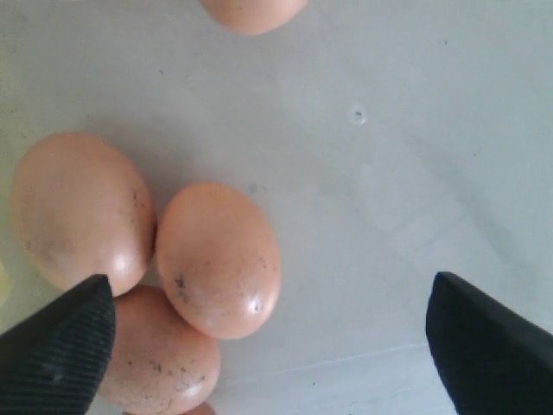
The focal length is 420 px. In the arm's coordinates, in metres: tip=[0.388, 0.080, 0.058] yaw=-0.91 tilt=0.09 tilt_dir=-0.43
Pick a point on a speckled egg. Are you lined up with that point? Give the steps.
Speckled egg: at (218, 260)
Where the gripper would land: (269, 277)
Offset right in the picture ≈ -0.016 m
Offset up in the picture ≈ 0.006 m
Picture right, in the arm's axes = (cos(yaw), sin(yaw)) = (cos(-0.91), sin(-0.91)) = (0.614, -0.790)
Picture up, in the arm's axes = (-sin(yaw), cos(yaw)) = (0.790, 0.614)
Move = offset right * picture right + offset up * picture up = -0.016 * (0.614, -0.790) + 0.006 * (0.790, 0.614) = (-0.005, 0.016) m
Goal = tip + move = (0.388, 0.080) + (-0.005, 0.016) = (0.383, 0.096) m
Length of the move = sqrt((-0.005)^2 + 0.016^2) = 0.017 m
Lined up (within 0.02 m)? 0.017 < 0.02, so yes
